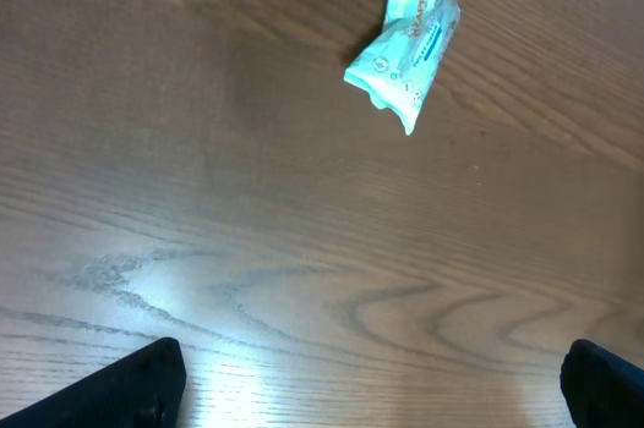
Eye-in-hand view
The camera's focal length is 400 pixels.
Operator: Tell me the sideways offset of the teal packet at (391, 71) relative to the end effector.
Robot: right by 1.7 centimeters
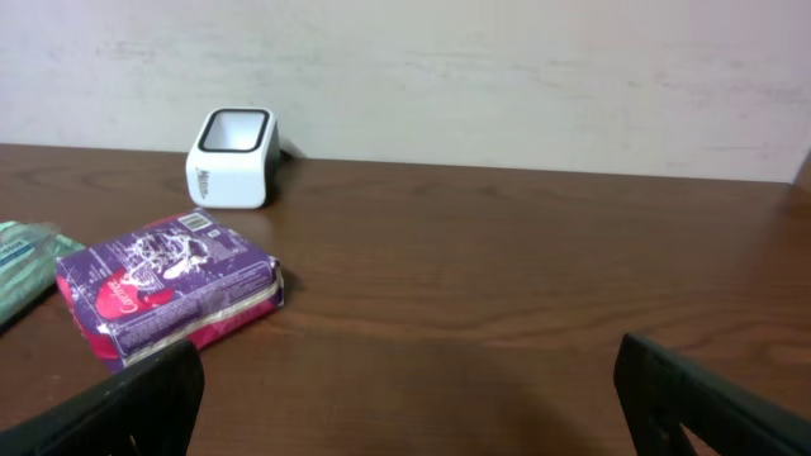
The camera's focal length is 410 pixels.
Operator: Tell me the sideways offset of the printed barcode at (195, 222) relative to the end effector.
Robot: left by 17.8 centimeters
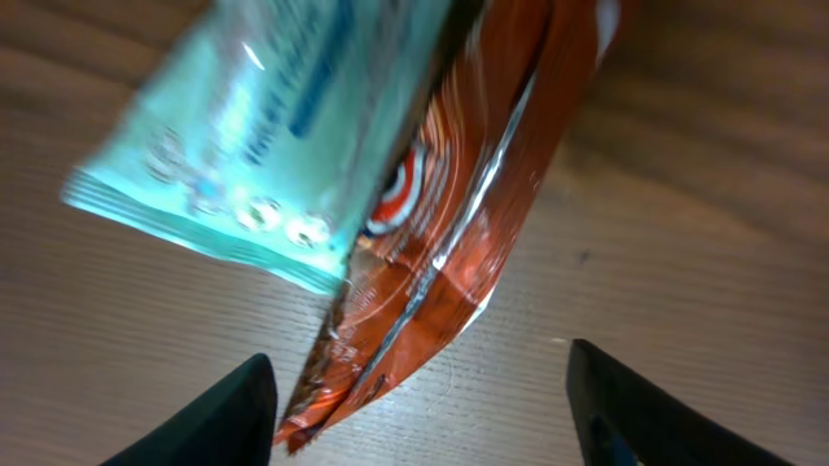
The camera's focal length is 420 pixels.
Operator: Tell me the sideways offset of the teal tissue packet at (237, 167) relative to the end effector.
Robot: left by 4.5 centimeters
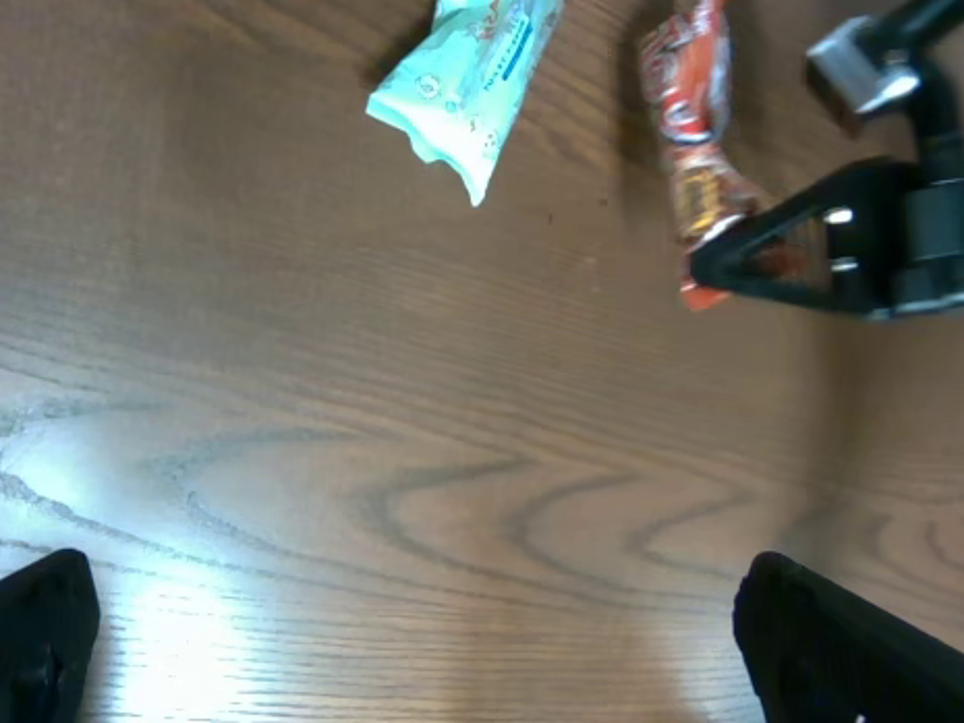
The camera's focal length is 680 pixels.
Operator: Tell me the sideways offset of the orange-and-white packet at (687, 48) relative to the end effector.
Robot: right by 15.0 centimeters
